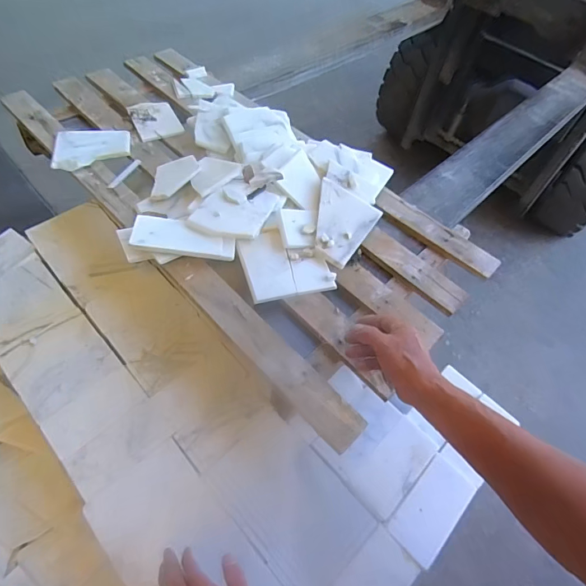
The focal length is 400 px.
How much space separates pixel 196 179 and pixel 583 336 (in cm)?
188.0

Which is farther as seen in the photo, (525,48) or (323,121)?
(323,121)

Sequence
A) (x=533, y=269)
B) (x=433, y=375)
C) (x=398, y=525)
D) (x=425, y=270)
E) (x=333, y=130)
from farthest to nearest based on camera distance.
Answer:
(x=333, y=130) > (x=533, y=269) > (x=425, y=270) > (x=398, y=525) > (x=433, y=375)

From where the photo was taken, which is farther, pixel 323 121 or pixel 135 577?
pixel 323 121

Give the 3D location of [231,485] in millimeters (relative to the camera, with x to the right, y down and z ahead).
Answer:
(-93, 293, 611)

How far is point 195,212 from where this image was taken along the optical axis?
26.02 inches

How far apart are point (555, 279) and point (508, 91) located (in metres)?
0.962

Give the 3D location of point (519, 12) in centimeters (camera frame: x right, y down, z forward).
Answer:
(88.3, -109.6, 155.9)

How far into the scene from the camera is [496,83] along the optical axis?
6.563 ft

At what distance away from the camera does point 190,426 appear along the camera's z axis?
0.657 meters

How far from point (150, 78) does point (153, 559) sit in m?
1.019

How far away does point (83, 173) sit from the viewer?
30.31 inches

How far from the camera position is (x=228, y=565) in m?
0.489

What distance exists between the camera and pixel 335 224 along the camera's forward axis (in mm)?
698

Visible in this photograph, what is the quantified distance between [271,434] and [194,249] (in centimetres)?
32.3

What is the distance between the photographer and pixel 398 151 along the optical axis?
238.4cm

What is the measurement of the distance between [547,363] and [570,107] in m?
1.025

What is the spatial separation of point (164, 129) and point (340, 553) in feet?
2.796

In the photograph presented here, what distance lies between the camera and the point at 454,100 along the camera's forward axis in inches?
85.97

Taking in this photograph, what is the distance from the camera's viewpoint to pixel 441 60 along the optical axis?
1961 millimetres

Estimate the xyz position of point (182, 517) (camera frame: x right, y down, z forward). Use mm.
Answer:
(-160, 326, 584)

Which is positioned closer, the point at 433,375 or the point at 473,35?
the point at 433,375

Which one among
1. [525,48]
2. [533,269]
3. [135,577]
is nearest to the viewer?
[135,577]
